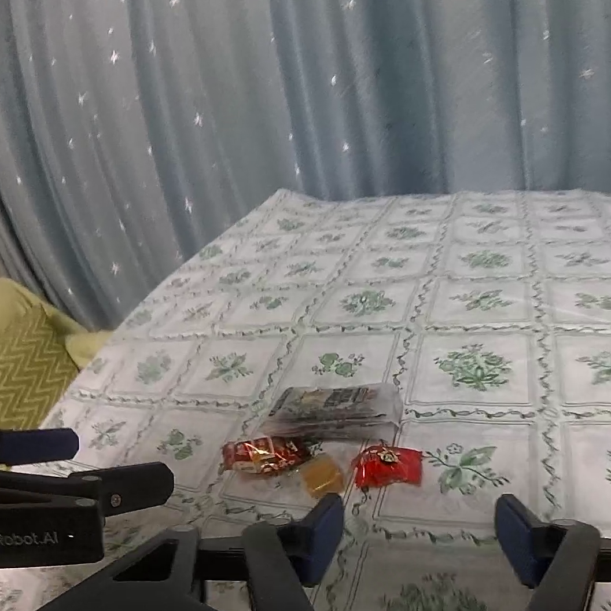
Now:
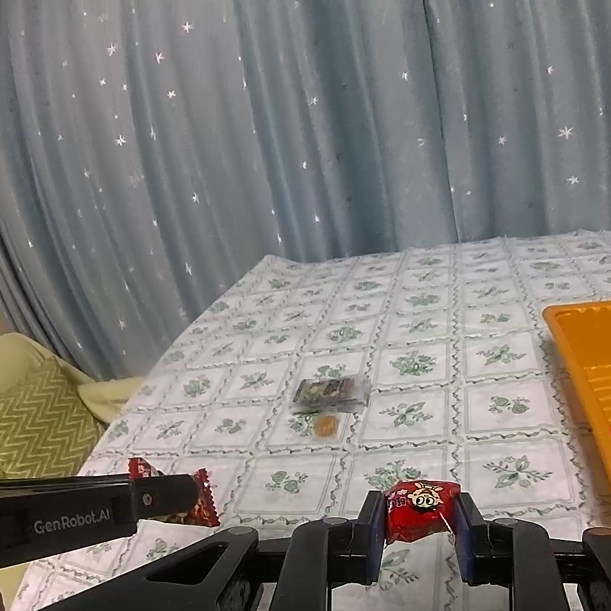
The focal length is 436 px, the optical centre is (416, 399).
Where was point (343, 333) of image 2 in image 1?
[366, 301]
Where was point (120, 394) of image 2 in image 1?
hidden
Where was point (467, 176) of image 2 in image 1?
[543, 108]
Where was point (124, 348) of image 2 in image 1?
[118, 295]
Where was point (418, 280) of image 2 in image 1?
[476, 232]
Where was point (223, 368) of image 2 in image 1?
[191, 341]
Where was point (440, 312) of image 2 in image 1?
[514, 282]
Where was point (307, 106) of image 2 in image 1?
[341, 10]
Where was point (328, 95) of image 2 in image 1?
[369, 0]
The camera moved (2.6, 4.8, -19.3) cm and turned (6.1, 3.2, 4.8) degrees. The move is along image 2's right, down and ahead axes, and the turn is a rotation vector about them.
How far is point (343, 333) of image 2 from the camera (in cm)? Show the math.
Match in image 1: (366, 301)
Lens distortion: small
Without the rotation = (366, 301) rotated by (-6.1, -3.2, -4.8) degrees = (336, 354)
Disparity in y = 354 - 333 = 21 px
Pixels from centre = 354 - 399 = -45 px
Depth = (focal length * move down - pixels from centre * move ahead) / disparity = (436 * 4.8 - (-45) * (-19.3)) / 21 = (2092.8 - 868.5) / 21 = 1224.3 / 21 = 58.3 cm
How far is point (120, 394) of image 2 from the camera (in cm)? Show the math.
Match in image 1: hidden, so can't triangulate
Depth ≈ 105.0 cm
